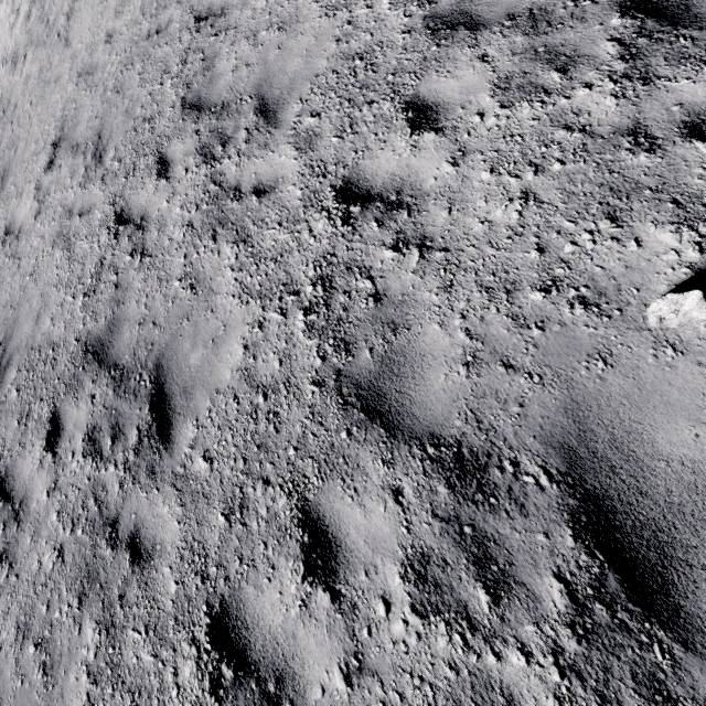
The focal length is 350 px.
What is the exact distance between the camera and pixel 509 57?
10.9ft

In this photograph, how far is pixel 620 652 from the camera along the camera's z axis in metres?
1.86

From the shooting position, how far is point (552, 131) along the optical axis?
294 centimetres

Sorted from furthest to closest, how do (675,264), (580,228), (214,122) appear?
(214,122) → (580,228) → (675,264)

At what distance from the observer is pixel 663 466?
2029 millimetres

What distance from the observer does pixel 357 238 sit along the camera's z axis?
3.49 m

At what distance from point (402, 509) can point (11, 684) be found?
4470 mm

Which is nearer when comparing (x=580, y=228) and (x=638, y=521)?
(x=638, y=521)

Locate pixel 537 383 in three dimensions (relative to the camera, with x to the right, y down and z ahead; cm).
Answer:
(128, 21, 244)

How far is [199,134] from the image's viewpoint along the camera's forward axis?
532cm

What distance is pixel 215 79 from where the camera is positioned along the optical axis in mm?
5562

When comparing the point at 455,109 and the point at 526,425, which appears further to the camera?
the point at 455,109

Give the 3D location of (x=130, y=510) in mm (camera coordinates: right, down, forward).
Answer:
(-2284, 1615, 3627)

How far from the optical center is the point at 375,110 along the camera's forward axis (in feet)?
12.7

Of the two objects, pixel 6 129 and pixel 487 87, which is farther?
pixel 6 129

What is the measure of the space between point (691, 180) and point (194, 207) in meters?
5.15

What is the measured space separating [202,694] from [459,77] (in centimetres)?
585

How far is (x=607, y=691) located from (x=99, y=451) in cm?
487

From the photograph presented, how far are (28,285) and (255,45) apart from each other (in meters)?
5.63

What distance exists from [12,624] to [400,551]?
4.49 m

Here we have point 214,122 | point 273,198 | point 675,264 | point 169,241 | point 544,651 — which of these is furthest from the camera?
point 214,122

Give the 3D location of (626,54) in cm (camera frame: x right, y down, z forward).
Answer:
(221, -241, 286)

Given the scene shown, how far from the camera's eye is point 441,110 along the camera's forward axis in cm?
349
